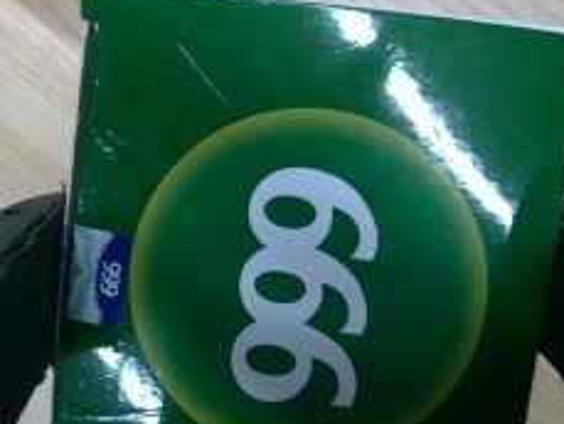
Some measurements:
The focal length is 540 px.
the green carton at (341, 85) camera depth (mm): 72
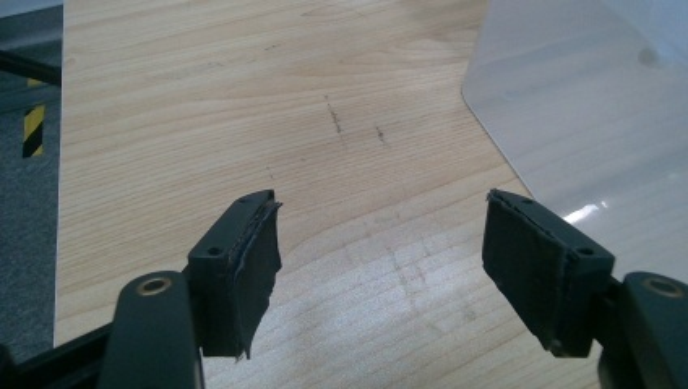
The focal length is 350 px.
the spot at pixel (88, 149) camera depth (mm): 194
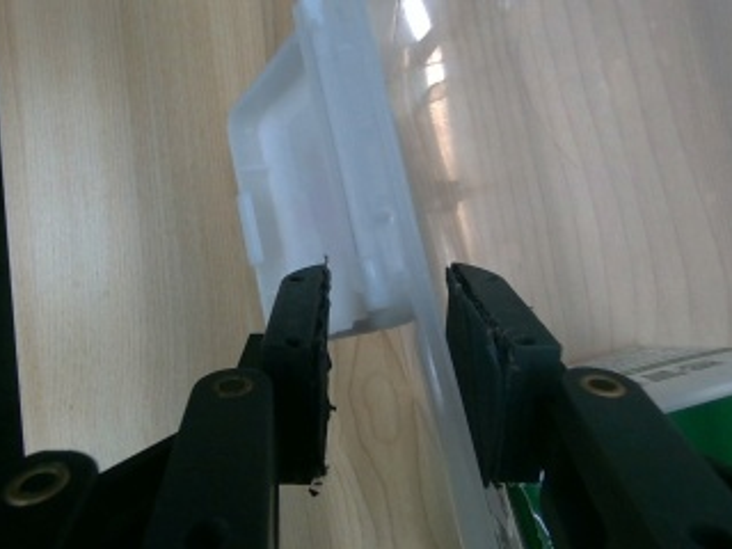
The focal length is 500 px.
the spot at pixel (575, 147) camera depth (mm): 191
